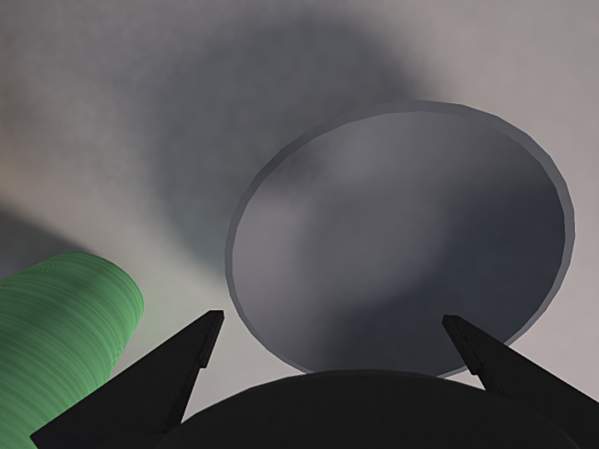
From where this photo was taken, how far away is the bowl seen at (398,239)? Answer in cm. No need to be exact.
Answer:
~12 cm
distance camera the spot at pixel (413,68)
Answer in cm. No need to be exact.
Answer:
~10 cm
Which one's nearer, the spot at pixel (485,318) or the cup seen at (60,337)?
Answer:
the cup seen at (60,337)
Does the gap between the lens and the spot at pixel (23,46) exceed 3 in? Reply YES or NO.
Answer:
YES
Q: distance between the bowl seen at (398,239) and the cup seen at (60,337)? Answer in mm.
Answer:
~138 mm
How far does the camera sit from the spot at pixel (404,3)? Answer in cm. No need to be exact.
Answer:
~9 cm
